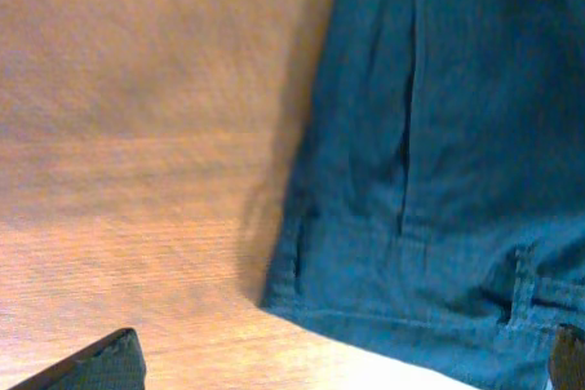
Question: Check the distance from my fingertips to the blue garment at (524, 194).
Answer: around 180 mm

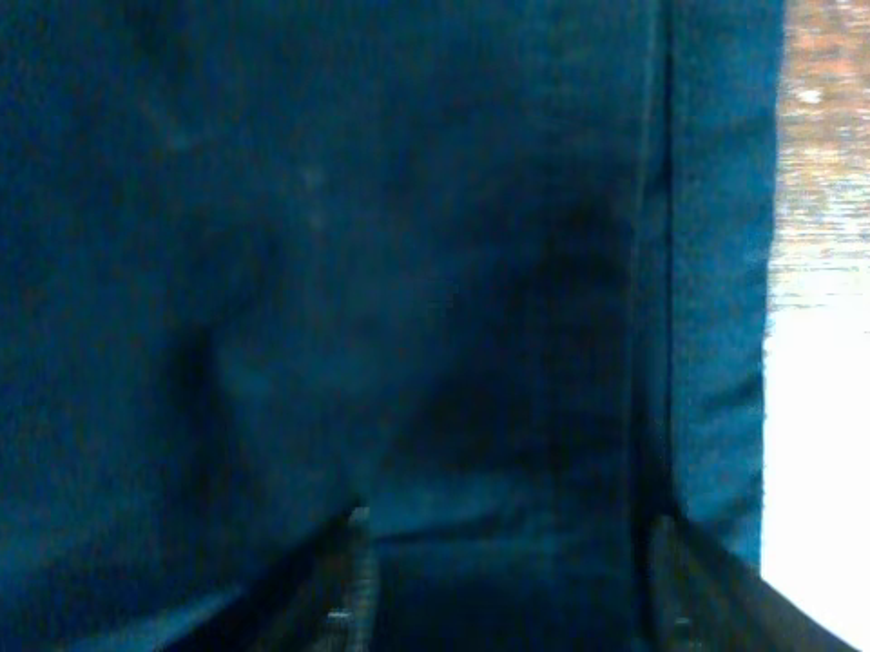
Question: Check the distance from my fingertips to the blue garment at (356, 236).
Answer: around 54 mm

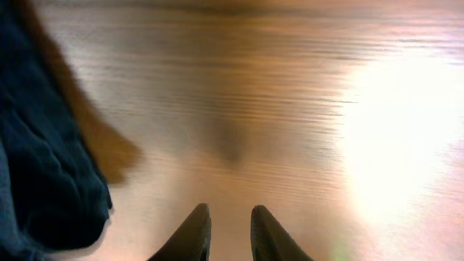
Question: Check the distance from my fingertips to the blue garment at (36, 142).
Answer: around 100 mm

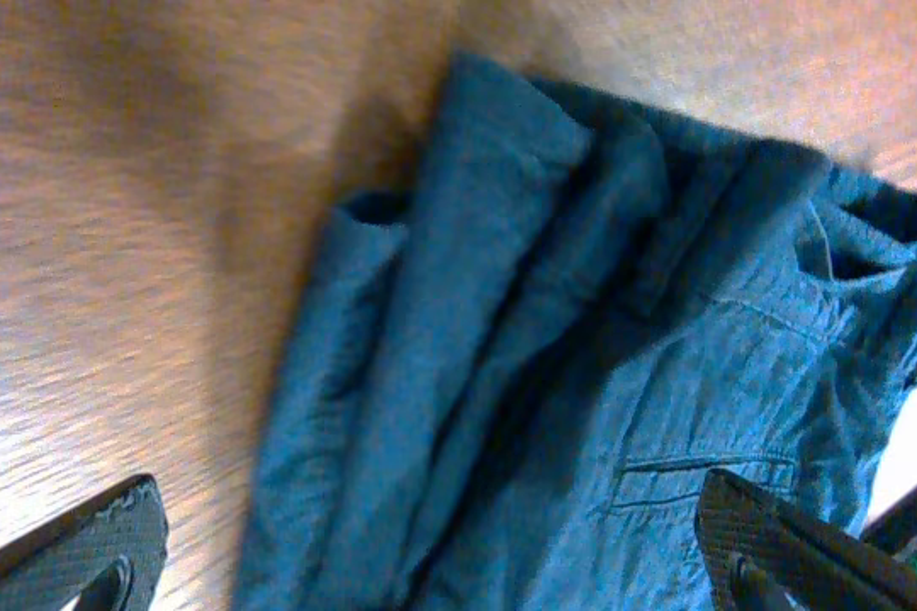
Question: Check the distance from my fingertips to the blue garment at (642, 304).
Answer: around 90 mm

